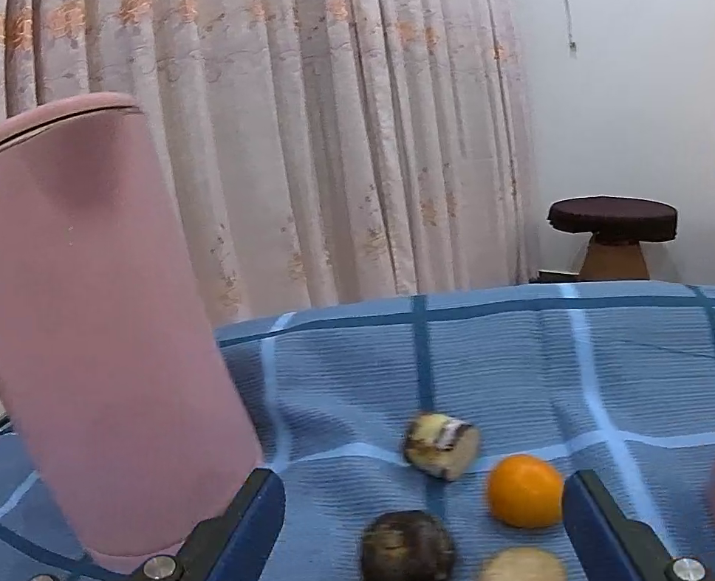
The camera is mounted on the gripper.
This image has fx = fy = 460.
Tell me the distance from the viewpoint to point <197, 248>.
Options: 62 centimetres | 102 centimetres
102 centimetres
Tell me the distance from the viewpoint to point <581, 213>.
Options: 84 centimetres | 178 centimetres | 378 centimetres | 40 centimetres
178 centimetres
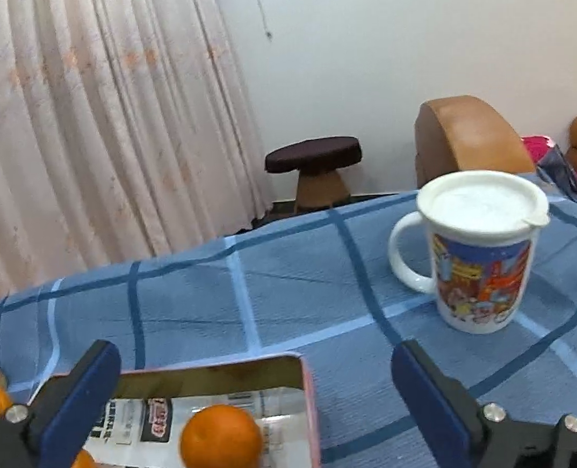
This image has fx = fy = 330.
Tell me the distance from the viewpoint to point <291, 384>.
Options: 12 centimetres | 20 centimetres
20 centimetres
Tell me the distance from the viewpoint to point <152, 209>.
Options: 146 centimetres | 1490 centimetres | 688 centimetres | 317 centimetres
146 centimetres
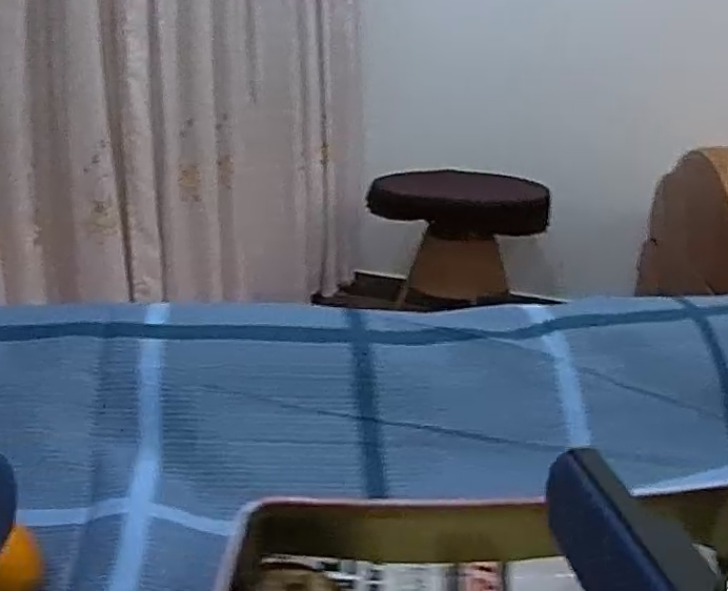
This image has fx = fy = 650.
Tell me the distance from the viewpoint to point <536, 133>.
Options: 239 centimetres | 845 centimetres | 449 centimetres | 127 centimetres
239 centimetres
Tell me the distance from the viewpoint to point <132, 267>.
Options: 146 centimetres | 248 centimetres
146 centimetres
